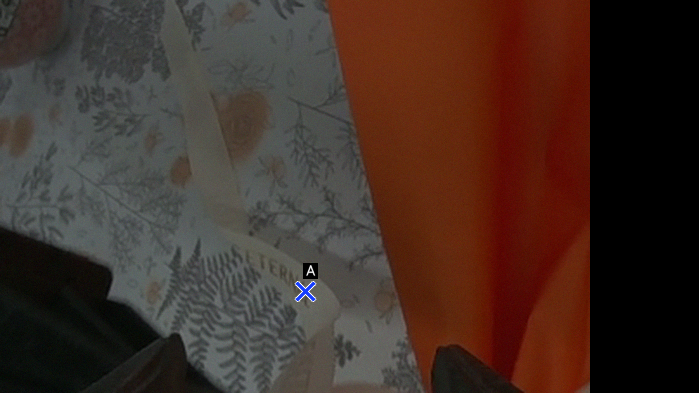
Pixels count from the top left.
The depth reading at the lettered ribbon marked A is 13.7 inches.
